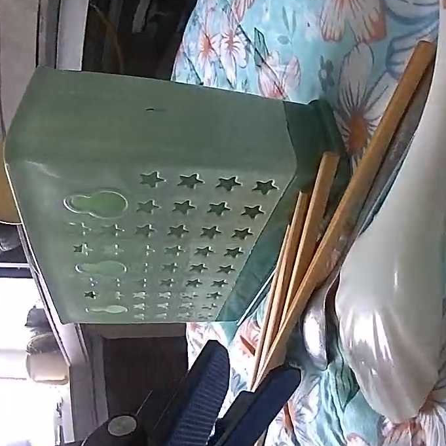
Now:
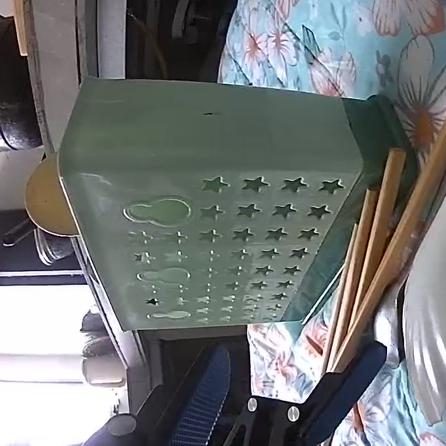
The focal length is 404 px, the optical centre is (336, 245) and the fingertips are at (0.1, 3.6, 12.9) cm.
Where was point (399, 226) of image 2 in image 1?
[329, 229]
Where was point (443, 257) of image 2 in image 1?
[387, 258]
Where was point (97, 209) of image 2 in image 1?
[41, 199]
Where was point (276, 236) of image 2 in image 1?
[211, 234]
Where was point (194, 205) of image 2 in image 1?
[131, 199]
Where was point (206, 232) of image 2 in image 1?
[142, 226]
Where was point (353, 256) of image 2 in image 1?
[284, 257]
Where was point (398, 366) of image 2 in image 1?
[327, 368]
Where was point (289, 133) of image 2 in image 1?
[229, 132]
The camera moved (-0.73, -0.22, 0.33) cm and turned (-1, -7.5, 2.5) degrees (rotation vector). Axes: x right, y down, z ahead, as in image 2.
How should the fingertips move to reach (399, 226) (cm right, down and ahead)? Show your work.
Same point in image 1: (329, 229)
Lens distortion: small
Corrected for the turn = (329, 229) rotated by (1, 7.5, -2.5) degrees = (381, 221)
Parallax in x = 381 - 399 = -18 px
Pixels from centre = 381 - 336 = 45 px
Depth = (focal length × move right - pixels from centre × move ahead) / parallax = (404 × (-0.73) - 45 × 0.33) / (-18) = (-294.92 - 14.85) / (-18) = -309.77 / (-18) = 17.2 cm
Right of the camera = (x - centre x) × depth / focal length = (399 - 336) × 17.2 / 404 = 2.7 cm
Down from the camera = (y - centre y) × depth / focal length = (226 - 245) × 17.2 / 404 = -0.8 cm
From the fingertips = (right, down, depth) - fingertips = (2.7, -0.8, 17.2) - (0.1, 3.6, 12.9) = (2.6, -4.4, 4.3) cm
If I closed now, would that point be between the fingertips? no
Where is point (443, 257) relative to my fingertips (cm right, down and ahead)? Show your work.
Same point in image 1: (387, 258)
Lens distortion: too large to triangulate
Depth by eye ≈ 11.6 cm
Right of the camera = (x - centre x) × depth / focal length = (443 - 336) × 11.6 / 404 = 3.1 cm
Down from the camera = (y - centre y) × depth / focal length = (257 - 245) × 11.6 / 404 = 0.3 cm
From the fingertips = (right, down, depth) - fingertips = (3.1, 0.3, 11.6) - (0.1, 3.6, 12.9) = (3.0, -3.3, -1.3) cm
If I closed now, would that point be between the fingertips? no
